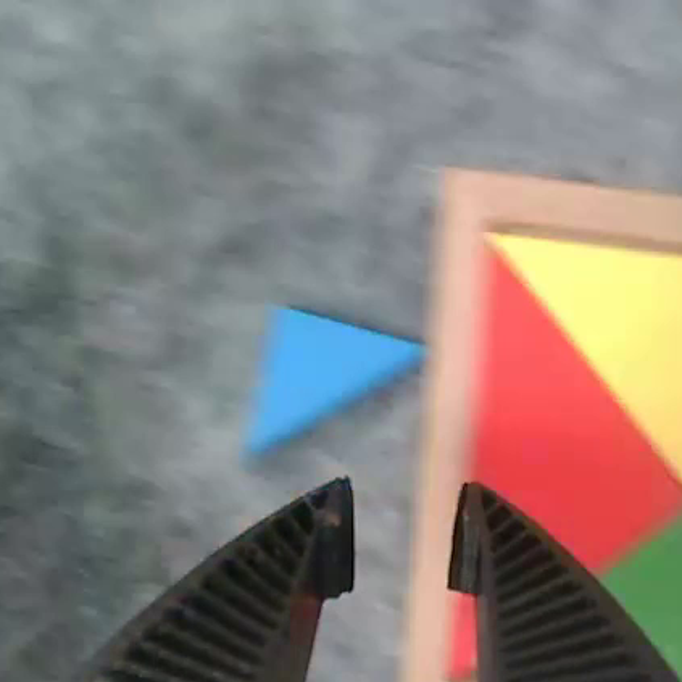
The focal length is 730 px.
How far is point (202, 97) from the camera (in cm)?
17.6
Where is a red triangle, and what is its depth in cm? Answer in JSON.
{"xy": [557, 444], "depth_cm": 17.1}
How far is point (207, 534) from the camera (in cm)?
18.3
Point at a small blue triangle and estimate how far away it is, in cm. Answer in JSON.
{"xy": [320, 363], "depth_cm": 17.7}
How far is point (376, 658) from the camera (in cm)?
18.1
